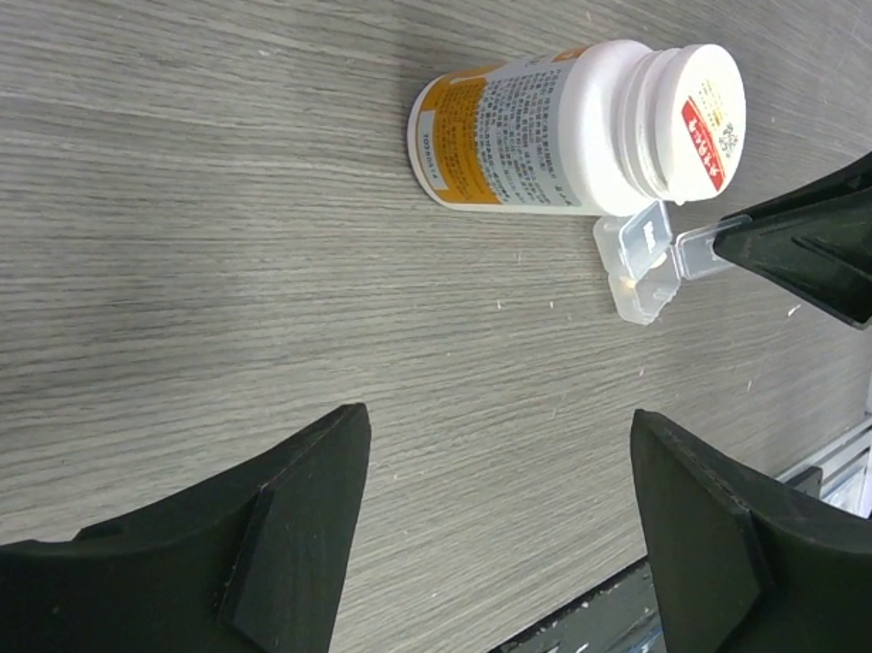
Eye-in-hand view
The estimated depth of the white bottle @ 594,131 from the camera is 16.3 centimeters.
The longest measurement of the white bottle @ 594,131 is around 10.9 centimeters.
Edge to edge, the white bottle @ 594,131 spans 4.7 centimeters.
